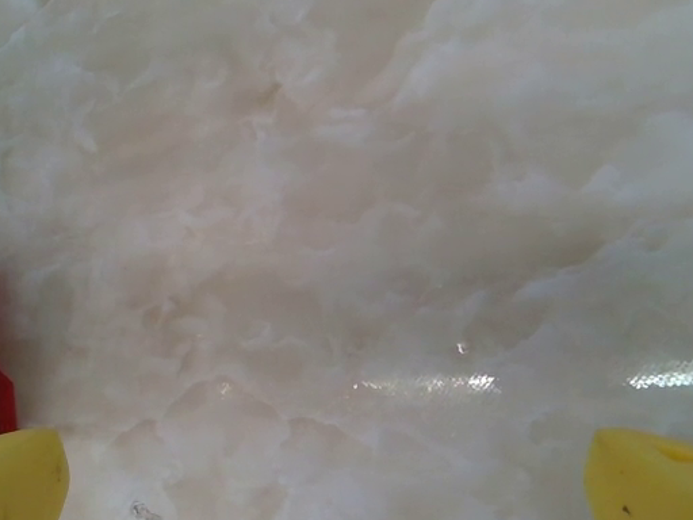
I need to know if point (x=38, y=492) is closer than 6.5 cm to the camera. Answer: Nope.
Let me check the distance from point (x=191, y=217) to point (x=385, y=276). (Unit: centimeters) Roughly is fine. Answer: Around 8 cm, point to point.
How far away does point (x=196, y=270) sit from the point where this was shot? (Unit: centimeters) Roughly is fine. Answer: The camera is 19 cm from point (x=196, y=270).
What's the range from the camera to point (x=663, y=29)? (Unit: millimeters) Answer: Estimated at 157 mm.
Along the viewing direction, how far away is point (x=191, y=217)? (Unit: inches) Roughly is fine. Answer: It's roughly 8 in from the lens.
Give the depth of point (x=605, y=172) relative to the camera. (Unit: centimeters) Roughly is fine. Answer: 15 cm, roughly.
